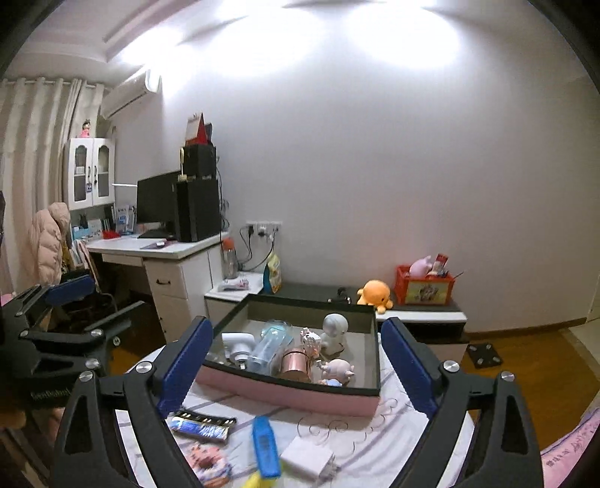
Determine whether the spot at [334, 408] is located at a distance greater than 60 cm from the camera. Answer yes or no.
No
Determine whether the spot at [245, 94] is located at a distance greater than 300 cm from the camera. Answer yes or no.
No
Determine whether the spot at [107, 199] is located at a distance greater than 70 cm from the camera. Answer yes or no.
Yes
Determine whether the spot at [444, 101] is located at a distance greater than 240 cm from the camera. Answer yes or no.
No
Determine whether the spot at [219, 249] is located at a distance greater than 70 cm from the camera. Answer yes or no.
Yes
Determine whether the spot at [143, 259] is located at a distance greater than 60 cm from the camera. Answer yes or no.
Yes
